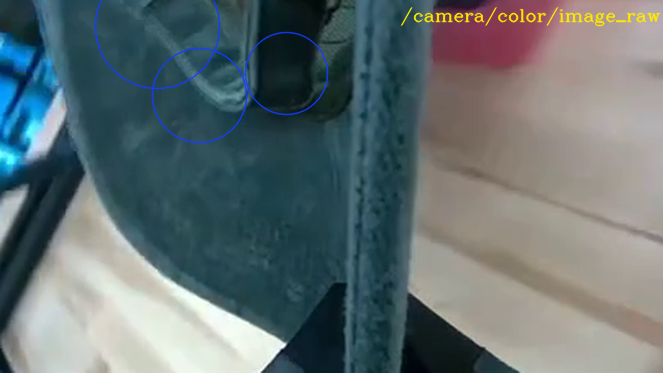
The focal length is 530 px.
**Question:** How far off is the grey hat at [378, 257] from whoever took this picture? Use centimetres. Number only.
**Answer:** 6.2

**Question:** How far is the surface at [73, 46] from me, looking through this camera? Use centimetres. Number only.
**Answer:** 16.6

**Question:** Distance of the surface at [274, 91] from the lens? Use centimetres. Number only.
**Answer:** 13.9

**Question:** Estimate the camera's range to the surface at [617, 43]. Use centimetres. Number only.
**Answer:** 29.5

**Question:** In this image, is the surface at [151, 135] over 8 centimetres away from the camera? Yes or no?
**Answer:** Yes

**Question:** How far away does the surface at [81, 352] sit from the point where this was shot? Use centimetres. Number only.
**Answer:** 49.5

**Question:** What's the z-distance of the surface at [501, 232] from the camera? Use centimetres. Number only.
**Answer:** 29.5

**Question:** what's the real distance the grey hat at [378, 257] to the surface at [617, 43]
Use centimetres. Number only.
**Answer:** 29.0

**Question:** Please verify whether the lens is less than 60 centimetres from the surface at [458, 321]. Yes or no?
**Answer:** Yes

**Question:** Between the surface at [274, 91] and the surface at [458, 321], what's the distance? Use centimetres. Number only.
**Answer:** 19.9

